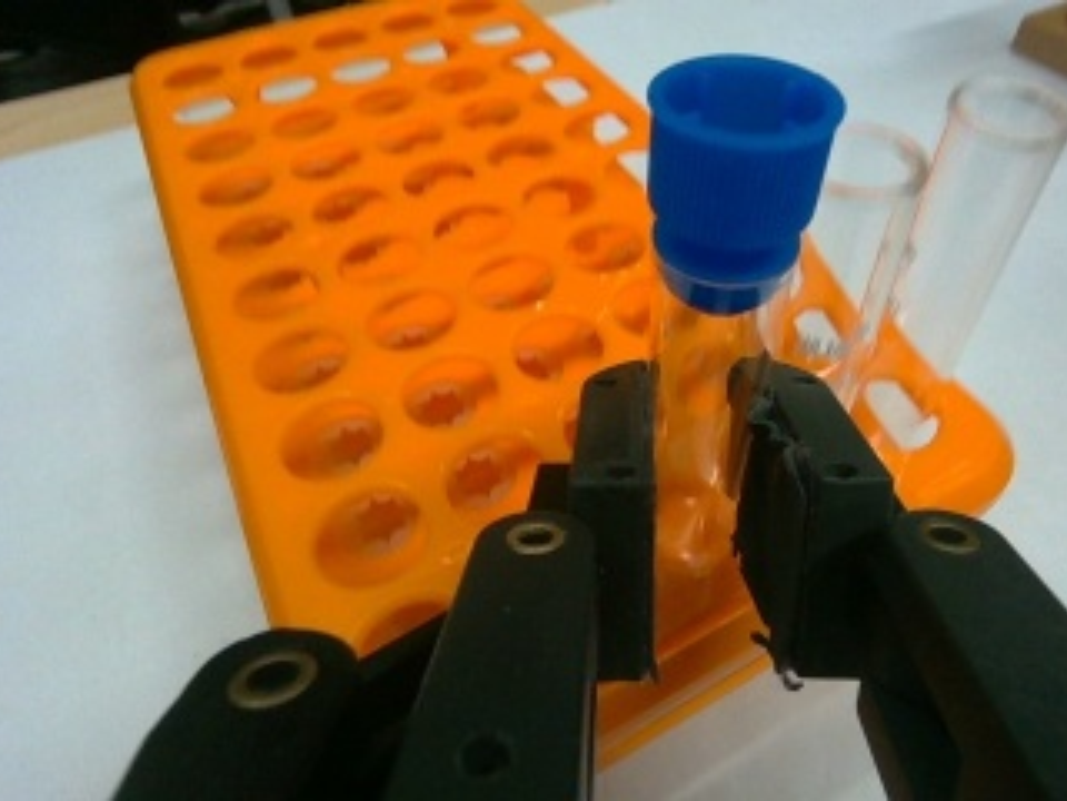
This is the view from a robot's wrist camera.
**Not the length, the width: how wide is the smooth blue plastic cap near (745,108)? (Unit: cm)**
1.2 cm

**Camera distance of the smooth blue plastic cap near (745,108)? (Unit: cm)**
5.6 cm

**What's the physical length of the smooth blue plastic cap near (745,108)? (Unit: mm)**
19 mm

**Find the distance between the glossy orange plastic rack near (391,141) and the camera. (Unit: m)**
0.196 m

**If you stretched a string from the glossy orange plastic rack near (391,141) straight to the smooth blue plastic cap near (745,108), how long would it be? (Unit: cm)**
16.5 cm

